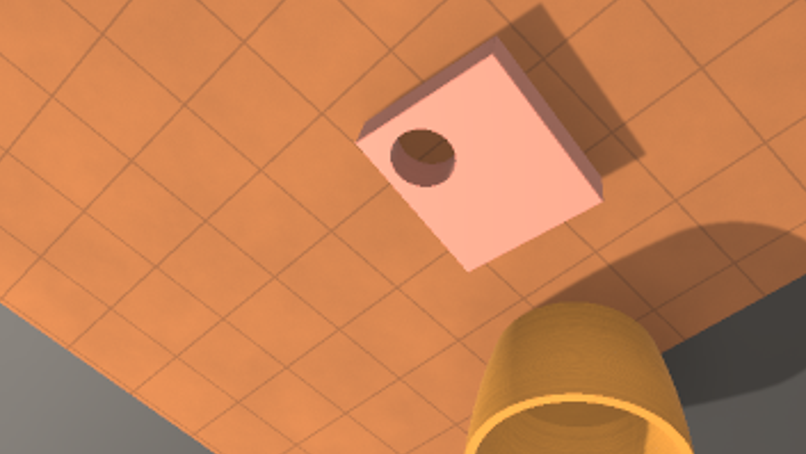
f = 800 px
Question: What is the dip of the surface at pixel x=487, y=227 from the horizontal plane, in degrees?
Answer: 0

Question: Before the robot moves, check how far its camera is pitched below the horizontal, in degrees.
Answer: 54

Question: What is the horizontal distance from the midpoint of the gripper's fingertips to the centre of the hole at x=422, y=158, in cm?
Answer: 8.6

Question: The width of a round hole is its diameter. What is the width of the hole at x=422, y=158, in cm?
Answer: 2.9

